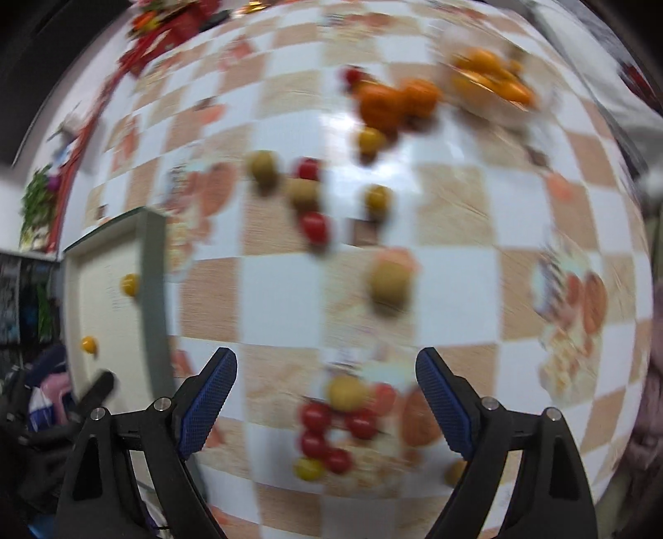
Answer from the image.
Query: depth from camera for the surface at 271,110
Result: The depth is 7.8 inches.
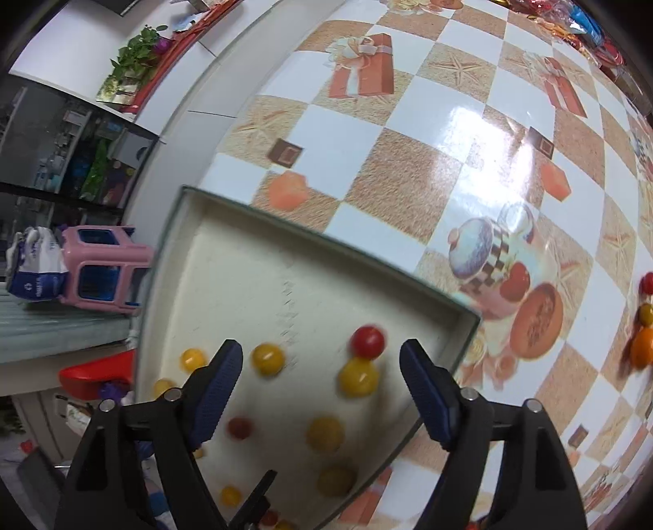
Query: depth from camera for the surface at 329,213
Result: The depth is 6.4 inches.
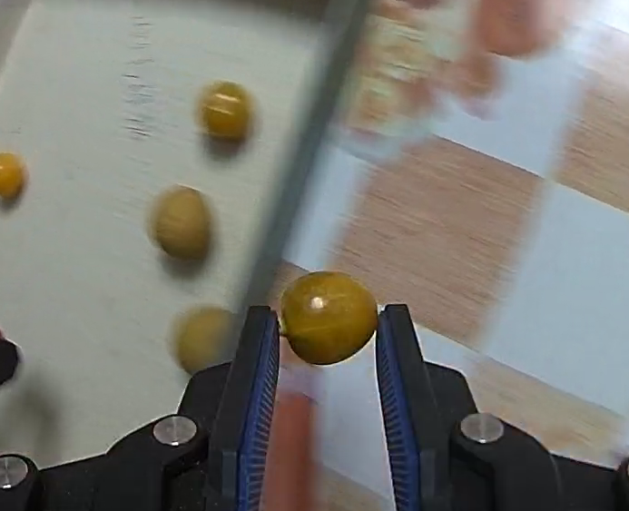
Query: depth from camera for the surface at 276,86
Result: The depth is 8.6 inches.
